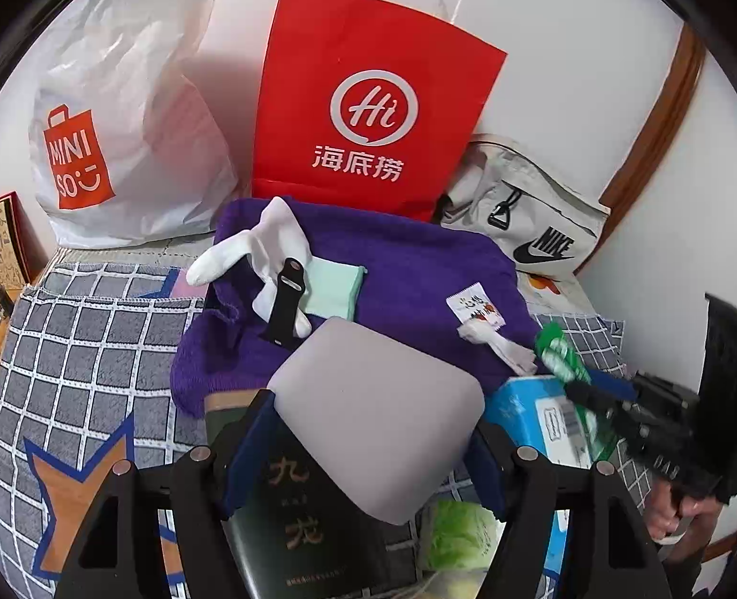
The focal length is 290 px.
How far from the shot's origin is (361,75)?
0.703 ft

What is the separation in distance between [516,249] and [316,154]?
0.30 metres

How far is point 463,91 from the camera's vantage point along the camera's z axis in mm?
233

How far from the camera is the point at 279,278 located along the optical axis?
0.773 feet

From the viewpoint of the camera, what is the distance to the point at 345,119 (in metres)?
0.25

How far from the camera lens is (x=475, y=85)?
227mm

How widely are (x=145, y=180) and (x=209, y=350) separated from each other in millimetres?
160

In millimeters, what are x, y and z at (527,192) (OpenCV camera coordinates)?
(215, -148, 339)

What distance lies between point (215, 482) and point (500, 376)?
0.870 feet

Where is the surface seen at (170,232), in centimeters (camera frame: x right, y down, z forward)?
(-19.8, -7.2, 24.1)

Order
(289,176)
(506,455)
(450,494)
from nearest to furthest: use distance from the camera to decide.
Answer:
(506,455) < (450,494) < (289,176)

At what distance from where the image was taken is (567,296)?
45.4cm

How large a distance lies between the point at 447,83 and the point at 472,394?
11.25 inches

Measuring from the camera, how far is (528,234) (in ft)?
1.22

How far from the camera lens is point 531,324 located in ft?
1.00

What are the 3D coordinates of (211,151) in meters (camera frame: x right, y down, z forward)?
(-0.153, -0.150, 0.234)

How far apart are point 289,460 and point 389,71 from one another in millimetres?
313

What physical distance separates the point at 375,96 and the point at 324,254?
17.5 centimetres

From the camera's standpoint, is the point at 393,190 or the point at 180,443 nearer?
the point at 180,443

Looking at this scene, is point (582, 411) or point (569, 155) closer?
point (582, 411)

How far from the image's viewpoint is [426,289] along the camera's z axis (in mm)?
323

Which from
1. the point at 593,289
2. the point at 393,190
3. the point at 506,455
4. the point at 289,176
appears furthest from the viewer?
the point at 593,289

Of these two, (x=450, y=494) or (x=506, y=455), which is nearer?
(x=506, y=455)
